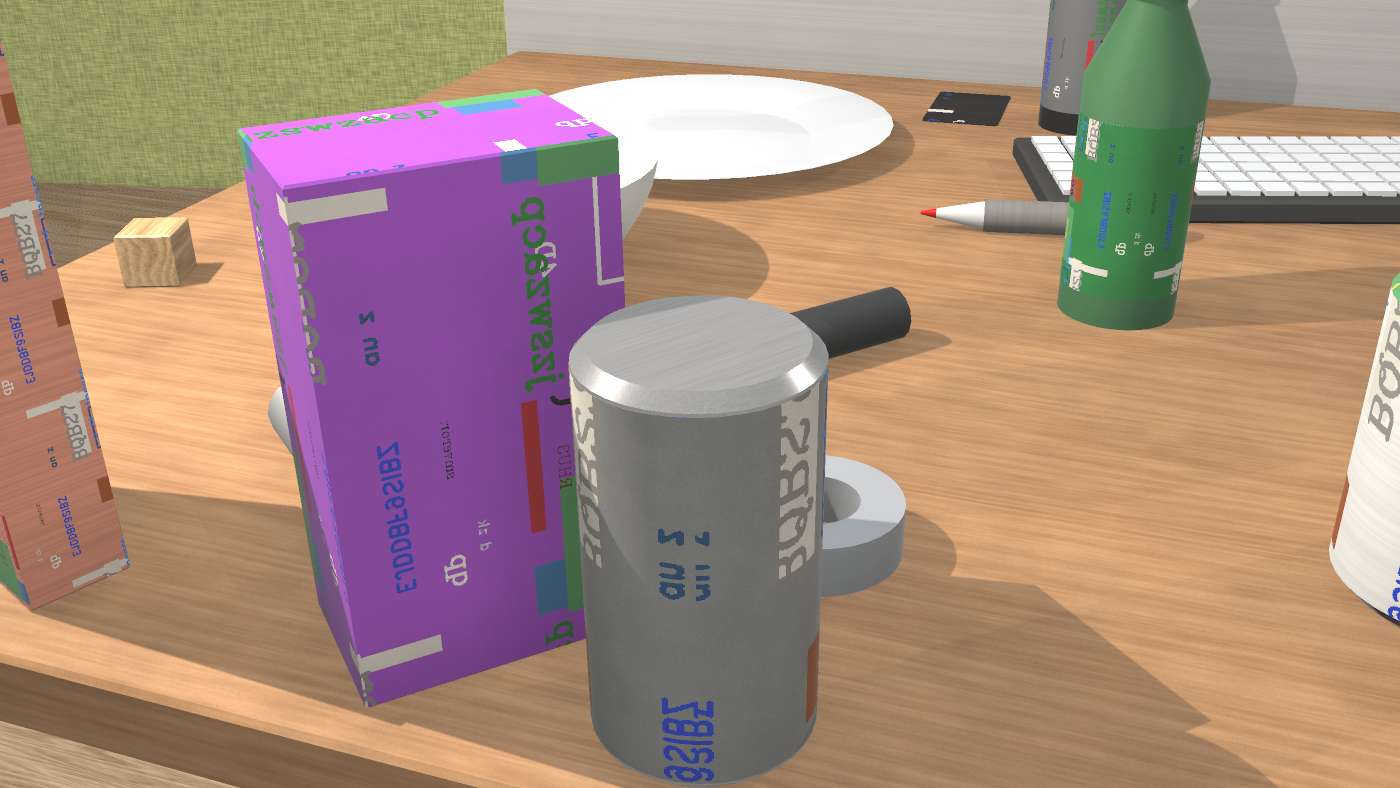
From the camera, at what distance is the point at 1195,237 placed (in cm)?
74.6

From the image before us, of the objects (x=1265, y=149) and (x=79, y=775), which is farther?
(x=79, y=775)

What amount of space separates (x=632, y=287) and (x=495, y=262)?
1.093 ft

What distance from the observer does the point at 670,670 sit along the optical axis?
34.6 centimetres

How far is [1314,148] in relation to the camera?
0.838m

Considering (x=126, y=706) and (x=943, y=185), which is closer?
(x=126, y=706)

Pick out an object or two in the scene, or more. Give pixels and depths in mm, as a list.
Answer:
- plate (736, 122): 955 mm
- card (967, 108): 993 mm

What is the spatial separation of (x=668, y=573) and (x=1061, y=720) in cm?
13.7

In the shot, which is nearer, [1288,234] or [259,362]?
[259,362]

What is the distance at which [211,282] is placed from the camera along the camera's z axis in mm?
706

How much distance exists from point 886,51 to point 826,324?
0.552 metres

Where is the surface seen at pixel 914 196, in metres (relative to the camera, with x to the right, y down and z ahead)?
(0.131, -0.121, 0.816)

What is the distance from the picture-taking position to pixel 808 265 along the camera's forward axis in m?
0.716

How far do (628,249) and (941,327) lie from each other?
191 mm

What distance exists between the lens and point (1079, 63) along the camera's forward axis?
2.976 feet

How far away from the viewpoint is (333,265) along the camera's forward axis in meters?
0.339

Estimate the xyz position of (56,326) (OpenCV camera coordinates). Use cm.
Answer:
(-20.3, -2.1, 42.2)

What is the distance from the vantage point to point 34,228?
40.8 cm
